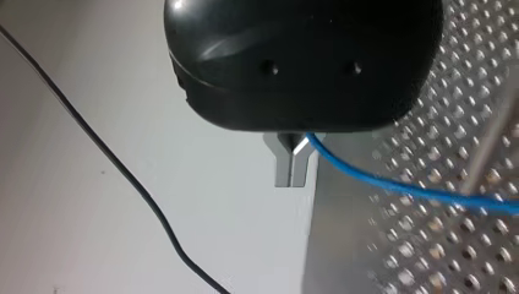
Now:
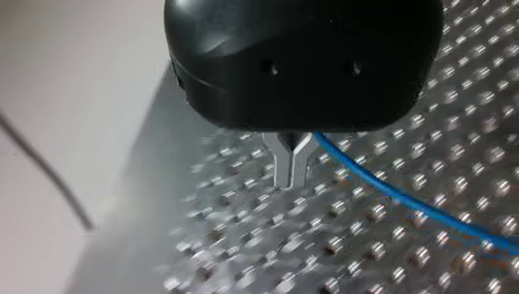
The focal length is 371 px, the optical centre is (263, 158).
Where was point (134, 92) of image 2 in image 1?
[290, 218]
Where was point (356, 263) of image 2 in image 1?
out of view
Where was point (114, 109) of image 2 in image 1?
[277, 237]
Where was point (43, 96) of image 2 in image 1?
[208, 220]
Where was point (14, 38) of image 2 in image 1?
[160, 153]
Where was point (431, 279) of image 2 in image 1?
out of view
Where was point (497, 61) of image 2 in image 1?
out of view
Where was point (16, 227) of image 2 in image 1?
out of view
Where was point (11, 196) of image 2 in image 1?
out of view
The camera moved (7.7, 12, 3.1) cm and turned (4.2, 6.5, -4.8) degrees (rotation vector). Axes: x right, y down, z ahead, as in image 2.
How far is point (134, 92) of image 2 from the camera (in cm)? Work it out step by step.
Match in image 1: (290, 218)
Lens distortion: small
With the camera's turn undone = (290, 218) rotated by (-4.2, -6.5, 4.8) degrees = (242, 247)
Parallax in y = 247 − 92 = 155 px
Pixels from centre = 247 − 158 = 89 px
Depth = (focal length × move down − pixels from centre × move ahead) ÷ parallax = (371 × 12 − 89 × 3.1) ÷ 155 = (4452 − 275.9) ÷ 155 = 4176.1 ÷ 155 = 26.9 cm
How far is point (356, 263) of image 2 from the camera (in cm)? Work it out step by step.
Match in image 1: out of view, so can't triangulate
Depth ≈ 18.0 cm
